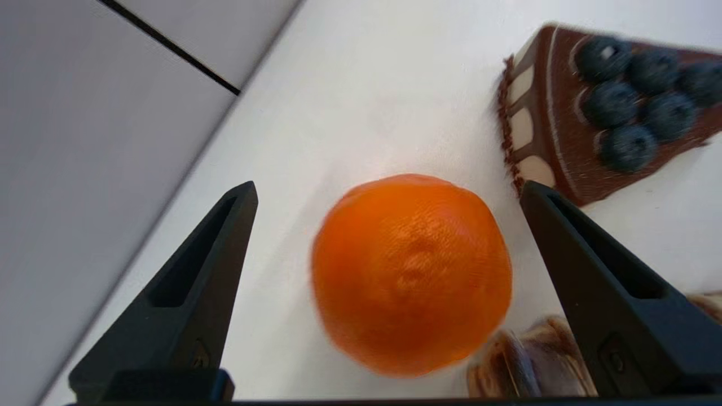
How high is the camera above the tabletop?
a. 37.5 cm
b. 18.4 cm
b. 18.4 cm
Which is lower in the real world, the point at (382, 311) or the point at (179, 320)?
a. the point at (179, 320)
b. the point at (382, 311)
b. the point at (382, 311)
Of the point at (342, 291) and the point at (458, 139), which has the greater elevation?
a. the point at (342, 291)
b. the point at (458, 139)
a. the point at (342, 291)
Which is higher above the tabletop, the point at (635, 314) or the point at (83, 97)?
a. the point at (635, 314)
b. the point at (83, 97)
a. the point at (635, 314)
